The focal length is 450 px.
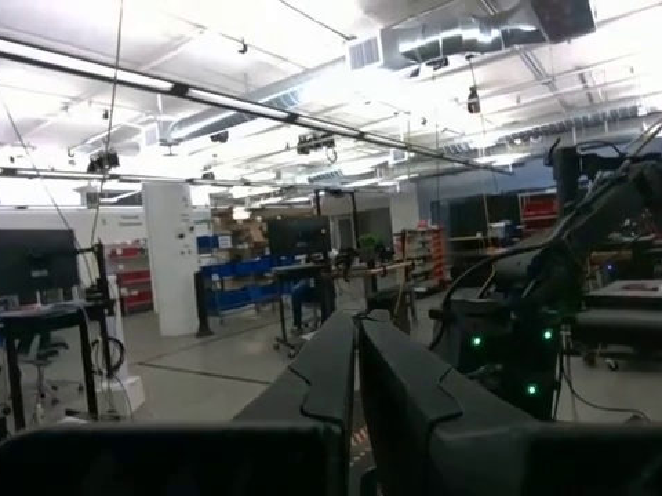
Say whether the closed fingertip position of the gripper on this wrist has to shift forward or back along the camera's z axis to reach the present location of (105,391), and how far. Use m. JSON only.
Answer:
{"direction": "forward", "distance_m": 2.910}

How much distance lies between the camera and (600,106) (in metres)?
5.162

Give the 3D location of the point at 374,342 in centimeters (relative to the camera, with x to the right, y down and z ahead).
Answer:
(0.8, 1.8, 8.5)

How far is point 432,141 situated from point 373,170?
0.774 meters

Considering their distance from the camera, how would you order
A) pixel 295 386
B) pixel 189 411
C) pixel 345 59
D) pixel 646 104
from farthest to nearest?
pixel 646 104 > pixel 345 59 > pixel 189 411 > pixel 295 386

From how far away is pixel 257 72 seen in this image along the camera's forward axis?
4.137 m

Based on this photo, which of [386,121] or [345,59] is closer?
[345,59]

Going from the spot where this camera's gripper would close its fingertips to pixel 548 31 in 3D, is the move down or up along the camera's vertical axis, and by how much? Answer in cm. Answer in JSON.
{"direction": "up", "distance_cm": 162.5}

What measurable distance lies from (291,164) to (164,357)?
2.706 metres

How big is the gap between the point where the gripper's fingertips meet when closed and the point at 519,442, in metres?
0.073

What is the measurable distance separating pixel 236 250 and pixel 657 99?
5.173 meters

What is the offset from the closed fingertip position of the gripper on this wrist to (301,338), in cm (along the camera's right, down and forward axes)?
(-32.5, 93.1, 458.2)

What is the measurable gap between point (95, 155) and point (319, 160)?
9.030ft

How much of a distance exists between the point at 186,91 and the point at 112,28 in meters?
0.782

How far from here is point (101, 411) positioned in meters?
2.990

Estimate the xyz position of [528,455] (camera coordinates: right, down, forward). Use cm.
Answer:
(1.6, 1.7, 3.6)

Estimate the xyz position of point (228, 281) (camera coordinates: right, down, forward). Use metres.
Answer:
(-1.334, 0.437, 5.721)

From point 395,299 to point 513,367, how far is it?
13.013ft

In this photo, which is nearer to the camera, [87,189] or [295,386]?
[295,386]

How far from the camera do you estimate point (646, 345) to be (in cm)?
91.5

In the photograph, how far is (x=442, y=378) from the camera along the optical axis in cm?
7.0

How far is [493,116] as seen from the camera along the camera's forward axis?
5.166m

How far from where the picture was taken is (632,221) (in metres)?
0.511

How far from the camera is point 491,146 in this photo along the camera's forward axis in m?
5.308

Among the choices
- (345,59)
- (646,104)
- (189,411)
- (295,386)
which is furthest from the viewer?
(646,104)

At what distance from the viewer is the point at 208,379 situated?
3934mm

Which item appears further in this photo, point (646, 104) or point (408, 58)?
point (646, 104)
